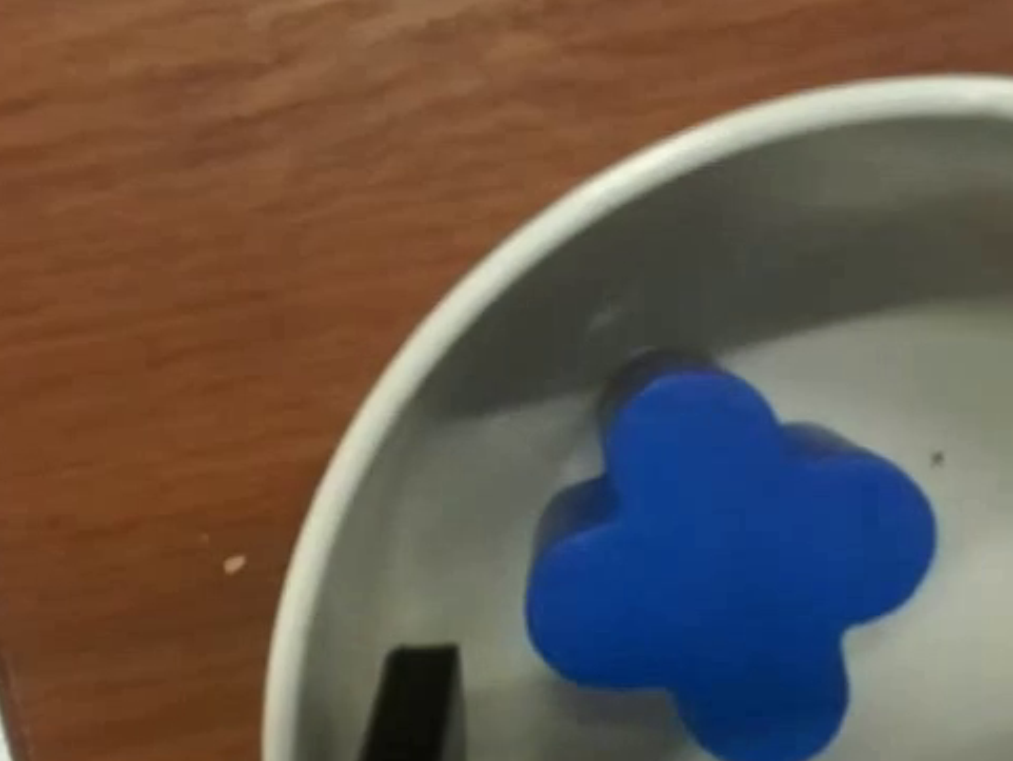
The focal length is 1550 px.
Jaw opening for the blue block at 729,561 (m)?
Approx. 0.036 m.

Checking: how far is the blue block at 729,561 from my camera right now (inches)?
Approx. 6.9 in.

